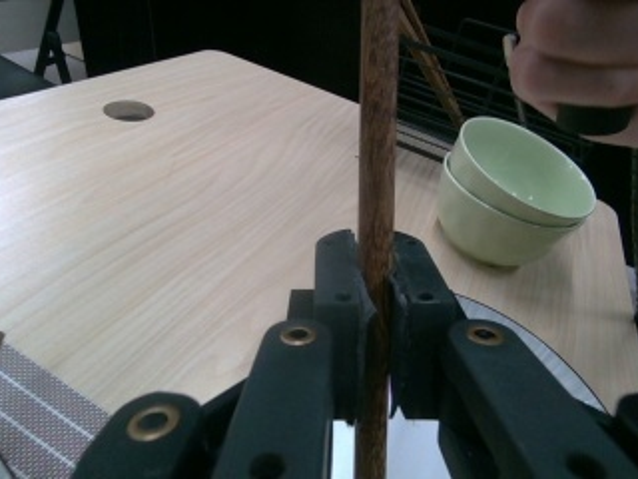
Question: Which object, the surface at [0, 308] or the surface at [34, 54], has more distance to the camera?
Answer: Seen from the camera, of the surface at [0, 308] and the surface at [34, 54] the further one is the surface at [34, 54].

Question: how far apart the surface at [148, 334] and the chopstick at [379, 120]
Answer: As the crow flies, the surface at [148, 334] to the chopstick at [379, 120] is 21.5 cm.

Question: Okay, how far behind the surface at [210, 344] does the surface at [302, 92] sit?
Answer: Taking the surface at [210, 344] as the reference, the surface at [302, 92] is farther away by 34.0 cm.

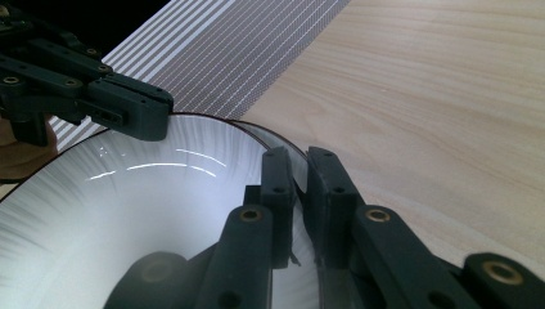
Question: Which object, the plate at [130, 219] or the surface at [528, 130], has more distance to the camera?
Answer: Seen from the camera, of the plate at [130, 219] and the surface at [528, 130] the further one is the plate at [130, 219].

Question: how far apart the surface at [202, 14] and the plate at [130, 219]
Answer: As the crow flies, the surface at [202, 14] to the plate at [130, 219] is 27.6 cm.

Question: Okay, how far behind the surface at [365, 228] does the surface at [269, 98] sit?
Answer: Taking the surface at [365, 228] as the reference, the surface at [269, 98] is farther away by 14.7 cm.

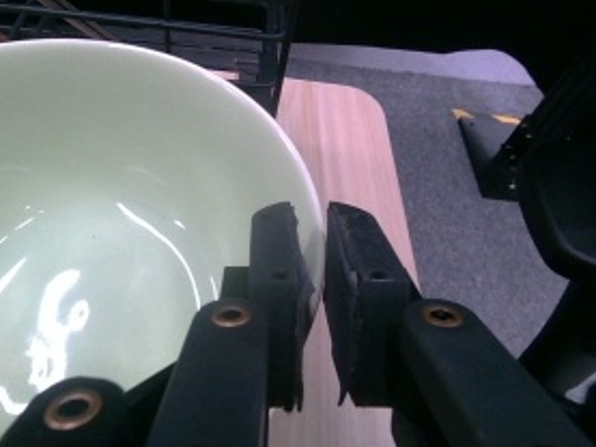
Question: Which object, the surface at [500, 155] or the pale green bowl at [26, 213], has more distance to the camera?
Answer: Seen from the camera, of the surface at [500, 155] and the pale green bowl at [26, 213] the further one is the surface at [500, 155].

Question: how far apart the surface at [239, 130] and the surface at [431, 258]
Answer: As the crow flies, the surface at [239, 130] to the surface at [431, 258] is 99.8 cm.

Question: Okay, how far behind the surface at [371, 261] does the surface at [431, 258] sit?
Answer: Taking the surface at [371, 261] as the reference, the surface at [431, 258] is farther away by 98.4 cm.

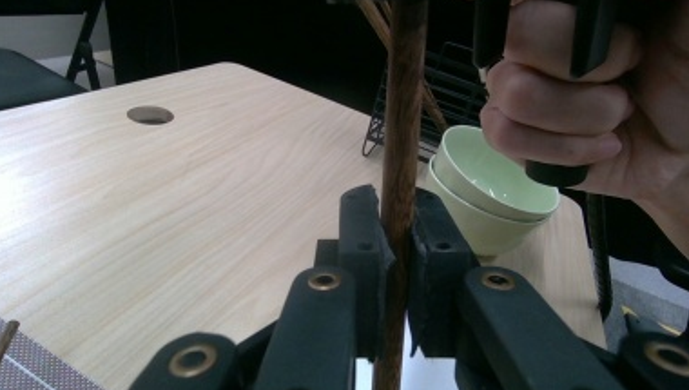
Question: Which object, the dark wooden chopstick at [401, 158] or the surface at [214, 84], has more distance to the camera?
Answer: Seen from the camera, of the dark wooden chopstick at [401, 158] and the surface at [214, 84] the further one is the surface at [214, 84].

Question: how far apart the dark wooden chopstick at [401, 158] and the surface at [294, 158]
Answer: As the crow flies, the dark wooden chopstick at [401, 158] to the surface at [294, 158] is 37.9 cm.

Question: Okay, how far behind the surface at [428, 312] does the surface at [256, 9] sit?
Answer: Taking the surface at [428, 312] as the reference, the surface at [256, 9] is farther away by 117.3 cm.

